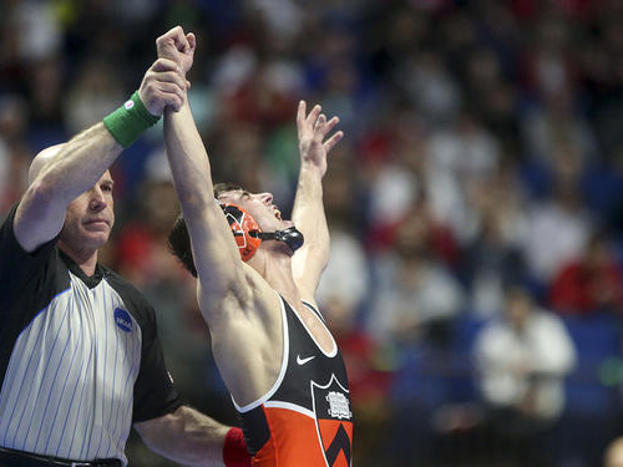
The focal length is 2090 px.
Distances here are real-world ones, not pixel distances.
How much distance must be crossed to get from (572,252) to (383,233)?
2.69m

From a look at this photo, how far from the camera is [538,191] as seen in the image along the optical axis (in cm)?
2492

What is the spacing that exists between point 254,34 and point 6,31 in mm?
3090

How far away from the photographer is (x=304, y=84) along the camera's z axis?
77.8 feet

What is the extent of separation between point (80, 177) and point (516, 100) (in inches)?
767

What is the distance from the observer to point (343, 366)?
9429mm

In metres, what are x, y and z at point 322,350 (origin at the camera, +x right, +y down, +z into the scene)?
(0.05, 0.51, 9.09)

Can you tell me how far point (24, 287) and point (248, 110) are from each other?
46.4 feet

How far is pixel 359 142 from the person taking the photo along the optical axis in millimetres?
23387

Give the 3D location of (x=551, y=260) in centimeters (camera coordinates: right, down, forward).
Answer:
(264, 30, 2298)

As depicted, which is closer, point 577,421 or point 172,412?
point 172,412

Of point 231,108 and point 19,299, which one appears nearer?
point 19,299

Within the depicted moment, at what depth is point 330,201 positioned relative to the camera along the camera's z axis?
1933 cm

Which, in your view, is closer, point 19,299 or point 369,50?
point 19,299

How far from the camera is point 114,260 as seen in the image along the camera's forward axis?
58.6 feet

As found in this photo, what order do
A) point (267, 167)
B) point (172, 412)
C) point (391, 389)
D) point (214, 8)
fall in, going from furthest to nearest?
1. point (214, 8)
2. point (267, 167)
3. point (391, 389)
4. point (172, 412)

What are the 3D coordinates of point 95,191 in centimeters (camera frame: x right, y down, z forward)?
(-87, -17, 840)

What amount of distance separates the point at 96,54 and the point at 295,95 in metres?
2.26

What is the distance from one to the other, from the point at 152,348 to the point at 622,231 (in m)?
16.6

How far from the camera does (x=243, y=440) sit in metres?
9.27

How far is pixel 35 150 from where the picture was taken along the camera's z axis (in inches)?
788

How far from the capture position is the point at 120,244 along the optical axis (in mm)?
18312

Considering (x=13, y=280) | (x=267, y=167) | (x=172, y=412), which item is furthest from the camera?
(x=267, y=167)
